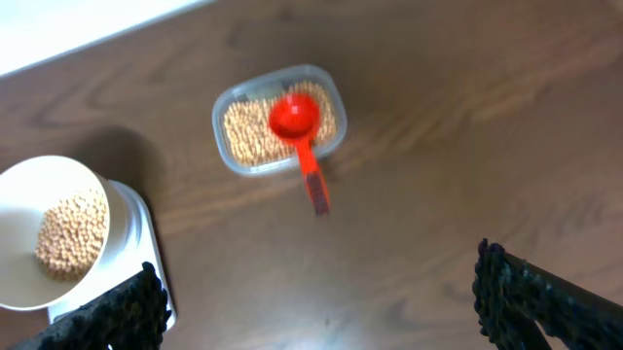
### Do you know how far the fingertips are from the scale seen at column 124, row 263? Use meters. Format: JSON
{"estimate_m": 0.397}

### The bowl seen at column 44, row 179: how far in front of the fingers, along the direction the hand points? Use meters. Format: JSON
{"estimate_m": 0.275}

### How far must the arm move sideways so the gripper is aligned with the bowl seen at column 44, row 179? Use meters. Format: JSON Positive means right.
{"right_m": -0.329}

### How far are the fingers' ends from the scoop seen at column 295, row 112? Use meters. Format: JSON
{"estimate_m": 0.326}

